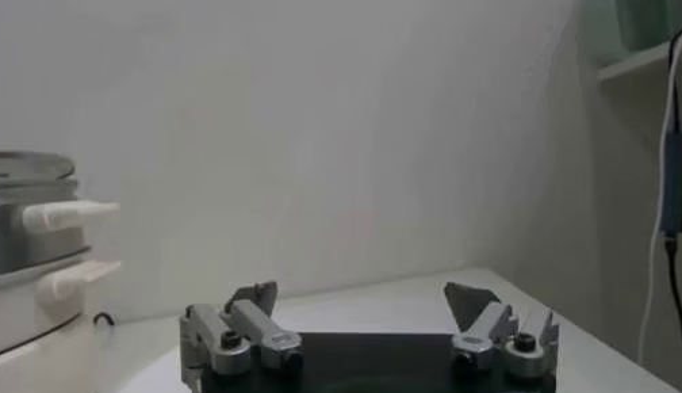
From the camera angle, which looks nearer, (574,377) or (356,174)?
(574,377)

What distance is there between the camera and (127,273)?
679 mm

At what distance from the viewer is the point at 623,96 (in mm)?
747

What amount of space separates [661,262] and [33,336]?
2.863 ft

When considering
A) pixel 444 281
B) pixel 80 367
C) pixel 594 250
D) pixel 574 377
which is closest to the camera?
pixel 574 377

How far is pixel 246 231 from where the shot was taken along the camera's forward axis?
690mm

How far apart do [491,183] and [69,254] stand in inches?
23.27

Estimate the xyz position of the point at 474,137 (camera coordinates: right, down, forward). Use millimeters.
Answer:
(215, -95, 722)

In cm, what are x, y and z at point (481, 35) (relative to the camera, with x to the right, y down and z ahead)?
(22.7, -25.9, 71.9)

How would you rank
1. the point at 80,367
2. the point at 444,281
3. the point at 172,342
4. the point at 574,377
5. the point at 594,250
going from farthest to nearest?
the point at 594,250 > the point at 444,281 > the point at 172,342 > the point at 80,367 > the point at 574,377

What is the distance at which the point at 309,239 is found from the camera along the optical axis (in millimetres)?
697

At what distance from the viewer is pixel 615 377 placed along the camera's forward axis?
353 millimetres

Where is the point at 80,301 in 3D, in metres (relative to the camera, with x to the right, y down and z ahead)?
(-0.246, 0.099, 0.423)

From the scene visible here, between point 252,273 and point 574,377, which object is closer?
point 574,377

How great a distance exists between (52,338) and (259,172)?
1.222 ft

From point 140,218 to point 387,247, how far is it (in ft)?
1.256

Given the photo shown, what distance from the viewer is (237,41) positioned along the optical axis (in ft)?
2.248

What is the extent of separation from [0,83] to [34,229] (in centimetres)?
45.9

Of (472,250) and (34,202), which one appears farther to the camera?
(472,250)

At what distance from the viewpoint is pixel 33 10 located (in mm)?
676

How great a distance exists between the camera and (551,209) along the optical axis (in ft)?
2.425

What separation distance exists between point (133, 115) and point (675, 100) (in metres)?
0.749

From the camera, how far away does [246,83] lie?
0.688m
